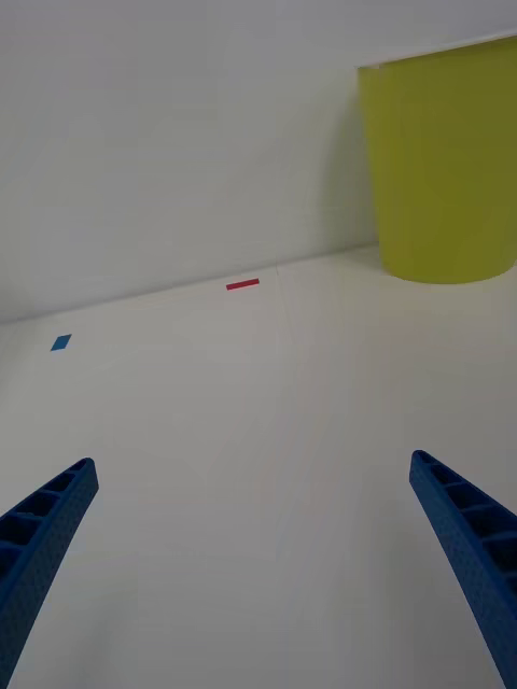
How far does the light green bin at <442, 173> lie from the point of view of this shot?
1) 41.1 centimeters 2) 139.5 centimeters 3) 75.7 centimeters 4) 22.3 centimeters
1
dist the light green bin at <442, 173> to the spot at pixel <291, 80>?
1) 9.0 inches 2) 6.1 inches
1
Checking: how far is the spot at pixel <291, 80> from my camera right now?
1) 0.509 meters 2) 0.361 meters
1
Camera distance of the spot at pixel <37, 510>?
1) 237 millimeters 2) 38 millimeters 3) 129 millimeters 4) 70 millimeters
3
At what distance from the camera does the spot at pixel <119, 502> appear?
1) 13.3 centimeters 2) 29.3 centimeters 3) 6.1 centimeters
2
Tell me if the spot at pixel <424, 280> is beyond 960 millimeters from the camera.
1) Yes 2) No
2
